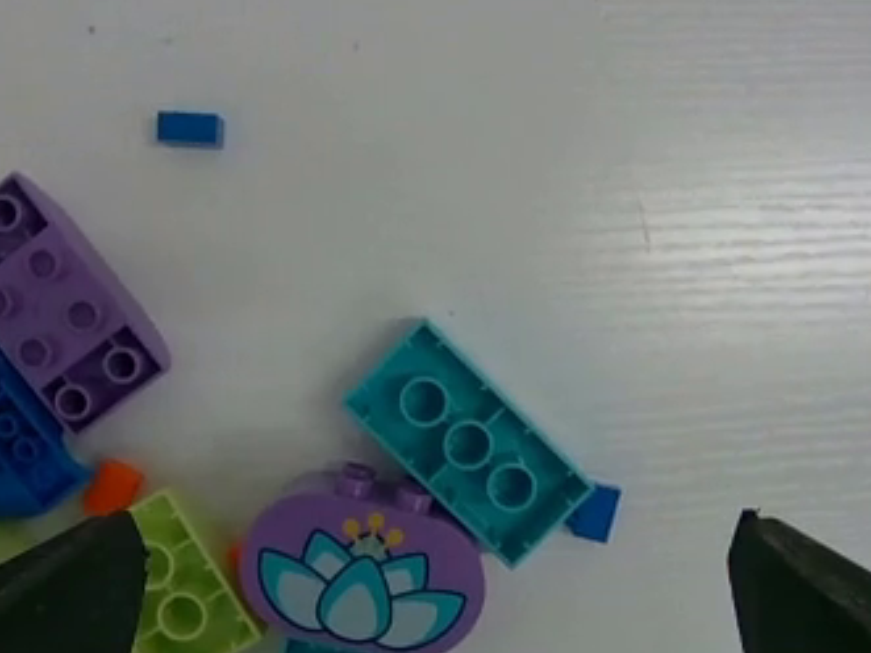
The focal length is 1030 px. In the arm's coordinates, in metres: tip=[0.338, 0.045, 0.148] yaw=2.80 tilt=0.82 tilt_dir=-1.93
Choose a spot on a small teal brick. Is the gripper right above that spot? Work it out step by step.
Small teal brick: pixel (424, 404)
Going straight down, the gripper lands at: (442, 460)
Offset right in the image ≈ -0.004 m
Offset up in the image ≈ 0.014 m
Image right, in the arm's axes = (cos(yaw), sin(yaw)) = (cos(2.80), sin(2.80)) = (-0.942, 0.335)
Image up, in the arm's axes = (-sin(yaw), cos(yaw)) = (-0.335, -0.942)
Move = offset right × image right + offset up × image up = -0.004 × (-0.942, 0.335) + 0.014 × (-0.335, -0.942) = (-0.001, -0.015) m
New position = tip + move = (0.338, 0.045) + (-0.001, -0.015) = (0.337, 0.030) m
Distance to move = √((-0.001)² + (-0.015)²) = 0.015 m
Lined up (within 0.02 m)? 0.015 < 0.02, so yes
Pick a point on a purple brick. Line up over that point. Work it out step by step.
Purple brick: pixel (27, 272)
Going straight down, the gripper lands at: (442, 460)
Offset right in the image ≈ -0.103 m
Offset up in the image ≈ 0.049 m
Image right, in the arm's axes = (cos(yaw), sin(yaw)) = (cos(2.80), sin(2.80)) = (-0.942, 0.335)
Image up, in the arm's axes = (-sin(yaw), cos(yaw)) = (-0.335, -0.942)
Move = offset right × image right + offset up × image up = -0.103 × (-0.942, 0.335) + 0.049 × (-0.335, -0.942) = (0.081, -0.081) m
New position = tip + move = (0.338, 0.045) + (0.081, -0.081) = (0.419, -0.036) m
Distance to move = √(0.081² + (-0.081)²) = 0.115 m
Lined up before the move (within 0.02 m)? 0.115 ≥ 0.02, so no
